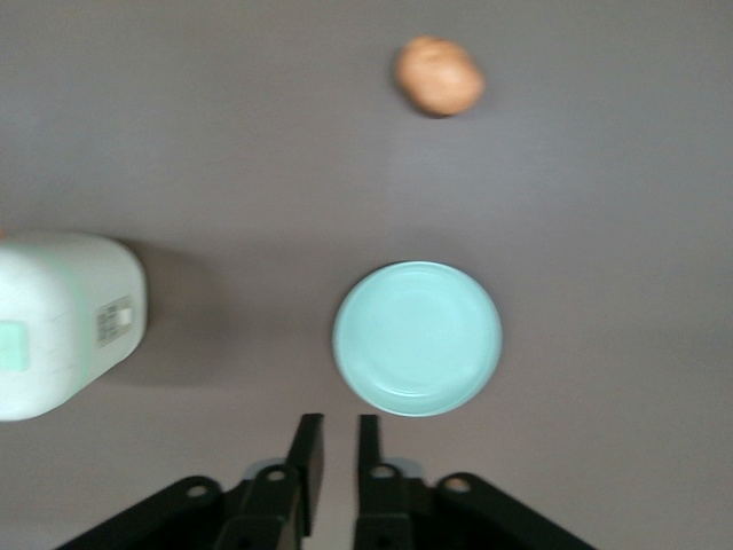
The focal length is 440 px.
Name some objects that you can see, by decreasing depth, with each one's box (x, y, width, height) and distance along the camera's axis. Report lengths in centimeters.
- turquoise plate: [333, 261, 169, 155], 55.9 cm
- brown potato: [395, 36, 89, 80], 46.8 cm

